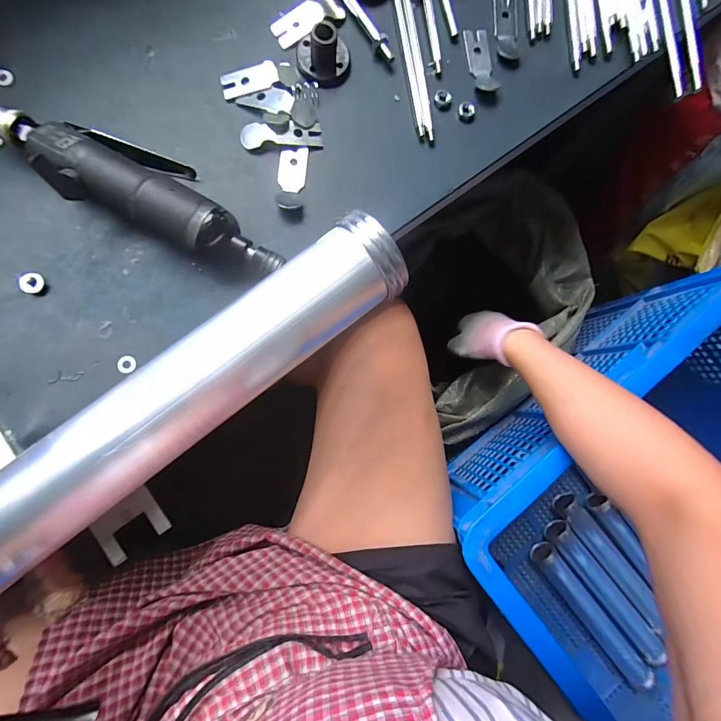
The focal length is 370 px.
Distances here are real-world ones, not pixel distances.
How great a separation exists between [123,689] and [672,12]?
2.617 feet

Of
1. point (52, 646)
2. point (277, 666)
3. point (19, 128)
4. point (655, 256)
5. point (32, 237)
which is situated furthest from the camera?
point (655, 256)

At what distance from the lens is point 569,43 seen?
0.333 m

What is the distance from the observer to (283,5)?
0.306 m

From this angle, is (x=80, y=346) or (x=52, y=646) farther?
(x=52, y=646)

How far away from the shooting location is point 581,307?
1.891 ft

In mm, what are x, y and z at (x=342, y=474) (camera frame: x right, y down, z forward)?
(-18, 117, 383)

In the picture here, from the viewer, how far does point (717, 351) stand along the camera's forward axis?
624mm

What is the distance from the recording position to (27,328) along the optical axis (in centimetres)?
26.4

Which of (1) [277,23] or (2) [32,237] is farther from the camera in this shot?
(1) [277,23]

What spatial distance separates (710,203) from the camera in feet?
2.103

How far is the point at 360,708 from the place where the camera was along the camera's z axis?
0.218 m

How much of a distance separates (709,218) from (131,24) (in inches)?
33.72

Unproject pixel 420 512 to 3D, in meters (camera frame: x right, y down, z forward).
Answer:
(0.061, 0.155, 0.379)

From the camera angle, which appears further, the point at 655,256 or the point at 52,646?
the point at 655,256

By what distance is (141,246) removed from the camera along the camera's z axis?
279 mm

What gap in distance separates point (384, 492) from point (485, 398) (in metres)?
0.252

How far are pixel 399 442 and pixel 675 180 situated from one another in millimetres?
616

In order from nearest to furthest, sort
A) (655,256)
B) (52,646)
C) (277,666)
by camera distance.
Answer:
(277,666) → (52,646) → (655,256)

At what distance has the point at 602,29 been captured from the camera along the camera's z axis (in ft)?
1.101

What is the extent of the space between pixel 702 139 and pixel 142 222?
68.9cm

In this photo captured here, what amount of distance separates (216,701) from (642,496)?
368mm

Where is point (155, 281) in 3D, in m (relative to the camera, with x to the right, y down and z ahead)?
(-0.153, -0.059, 0.279)
